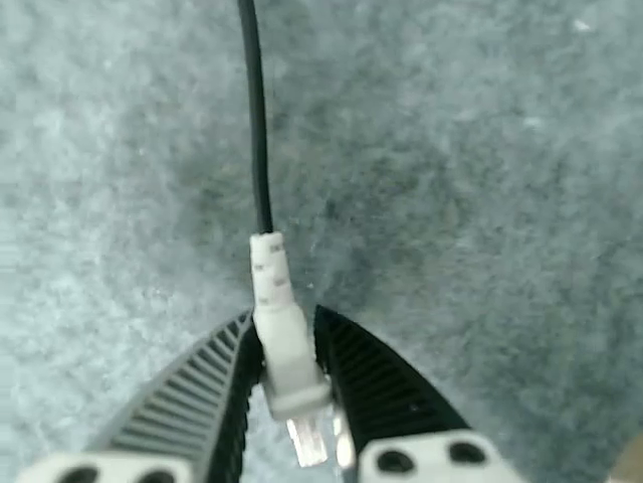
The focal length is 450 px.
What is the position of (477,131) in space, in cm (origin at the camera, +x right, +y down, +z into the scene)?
(3.8, -2.7, 11.0)

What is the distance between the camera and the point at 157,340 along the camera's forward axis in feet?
0.469

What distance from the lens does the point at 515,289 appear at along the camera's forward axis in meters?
0.118

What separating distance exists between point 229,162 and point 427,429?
82 millimetres

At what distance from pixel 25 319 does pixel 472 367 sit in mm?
142

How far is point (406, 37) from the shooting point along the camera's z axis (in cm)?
10.8

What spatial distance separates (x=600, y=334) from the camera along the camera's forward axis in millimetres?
117

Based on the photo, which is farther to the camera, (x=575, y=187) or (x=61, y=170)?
(x=61, y=170)

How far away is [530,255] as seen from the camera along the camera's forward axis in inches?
4.55

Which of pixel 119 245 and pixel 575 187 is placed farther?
pixel 119 245

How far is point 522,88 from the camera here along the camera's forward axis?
0.106 m

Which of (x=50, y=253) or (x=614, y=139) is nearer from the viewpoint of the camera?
(x=614, y=139)

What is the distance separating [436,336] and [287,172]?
0.061m

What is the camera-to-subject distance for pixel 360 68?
111 mm

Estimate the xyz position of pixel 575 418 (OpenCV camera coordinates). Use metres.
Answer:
(0.070, 0.048, 0.125)

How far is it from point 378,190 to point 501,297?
4.3cm

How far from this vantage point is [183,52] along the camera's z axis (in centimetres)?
11.8

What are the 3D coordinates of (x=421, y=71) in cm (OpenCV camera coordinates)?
(2.4, -4.1, 10.9)

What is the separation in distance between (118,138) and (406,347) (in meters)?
0.100

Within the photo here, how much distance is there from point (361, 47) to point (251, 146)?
3.6 cm

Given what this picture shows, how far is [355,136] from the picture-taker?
0.379ft
